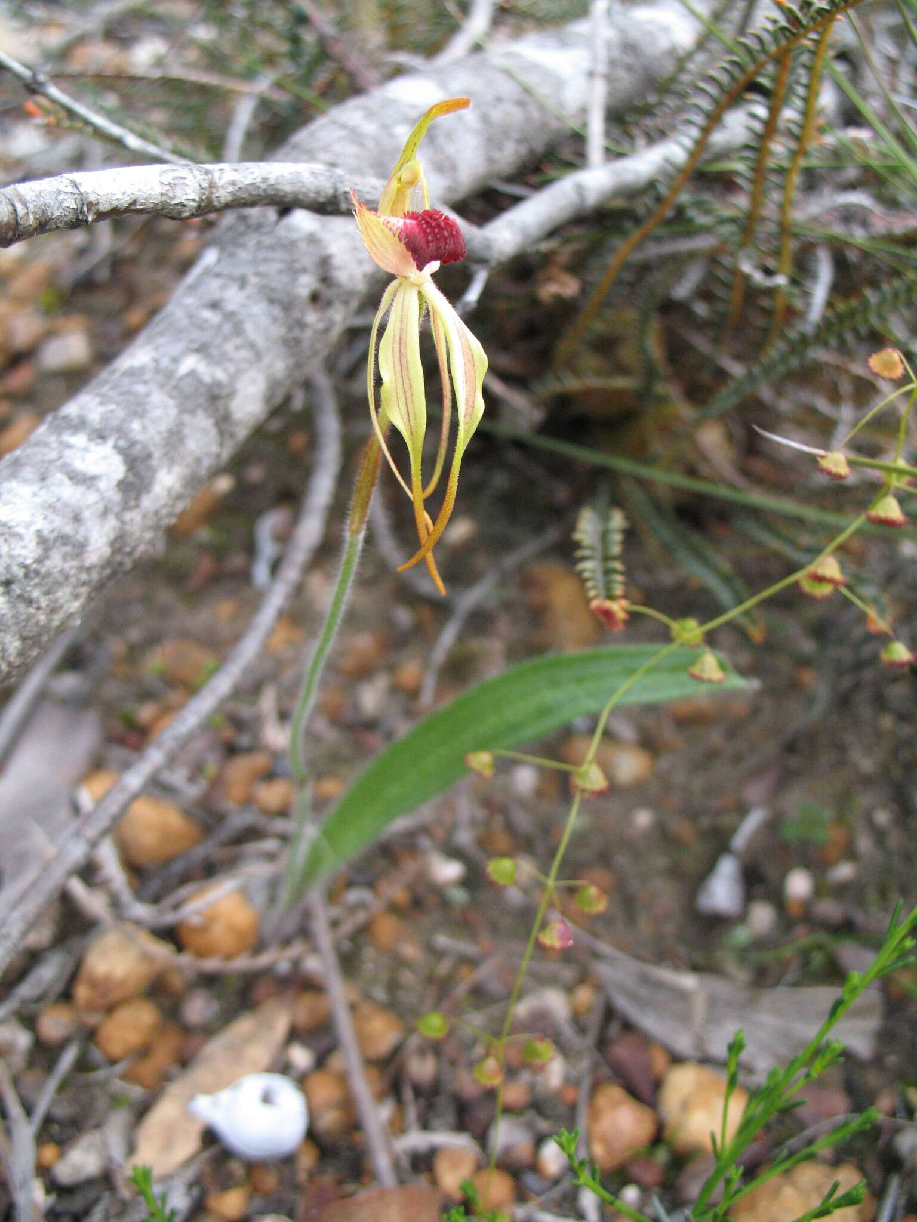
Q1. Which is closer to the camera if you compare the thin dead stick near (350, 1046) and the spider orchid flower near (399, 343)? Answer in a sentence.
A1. The nearer one is the spider orchid flower.

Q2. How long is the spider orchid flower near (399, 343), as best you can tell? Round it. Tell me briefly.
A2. close to 5 centimeters

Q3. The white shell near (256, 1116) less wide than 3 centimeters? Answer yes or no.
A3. yes

